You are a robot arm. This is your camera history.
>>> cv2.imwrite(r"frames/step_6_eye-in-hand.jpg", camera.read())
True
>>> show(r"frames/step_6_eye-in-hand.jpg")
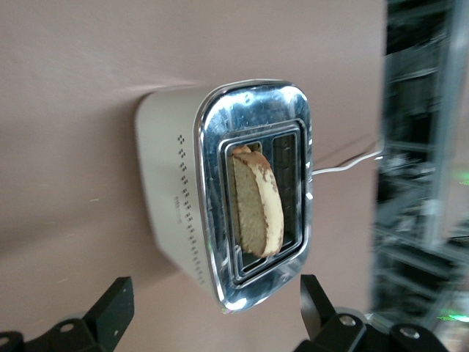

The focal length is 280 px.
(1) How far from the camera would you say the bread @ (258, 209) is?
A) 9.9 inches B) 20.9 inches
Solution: A
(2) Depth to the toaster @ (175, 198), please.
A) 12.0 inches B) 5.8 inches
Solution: A
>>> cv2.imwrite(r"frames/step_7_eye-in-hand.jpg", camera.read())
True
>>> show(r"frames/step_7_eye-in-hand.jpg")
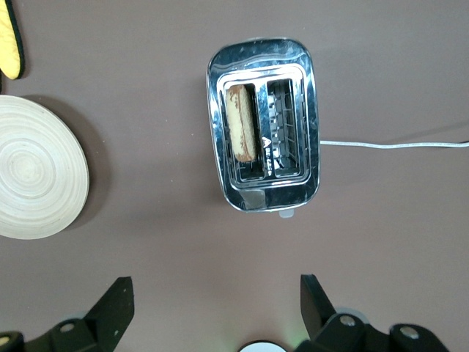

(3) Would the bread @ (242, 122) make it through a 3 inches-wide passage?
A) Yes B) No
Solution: A
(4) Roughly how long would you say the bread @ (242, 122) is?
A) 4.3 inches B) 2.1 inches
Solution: A
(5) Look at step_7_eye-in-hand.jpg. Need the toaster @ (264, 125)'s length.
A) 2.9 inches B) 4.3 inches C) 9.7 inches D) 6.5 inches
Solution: C
